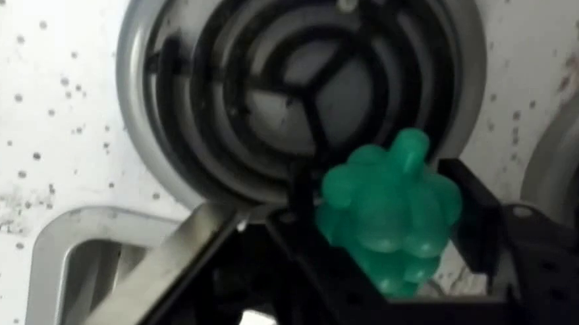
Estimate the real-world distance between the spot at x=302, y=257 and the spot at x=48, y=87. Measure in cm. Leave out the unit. 12.7
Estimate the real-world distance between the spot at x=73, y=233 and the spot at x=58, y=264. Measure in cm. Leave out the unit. 1.7
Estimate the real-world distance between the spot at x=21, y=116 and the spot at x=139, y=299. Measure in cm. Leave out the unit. 12.7
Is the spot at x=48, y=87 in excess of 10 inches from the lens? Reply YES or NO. NO
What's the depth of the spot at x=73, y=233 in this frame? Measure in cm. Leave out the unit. 20.1
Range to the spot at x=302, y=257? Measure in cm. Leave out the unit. 10.8
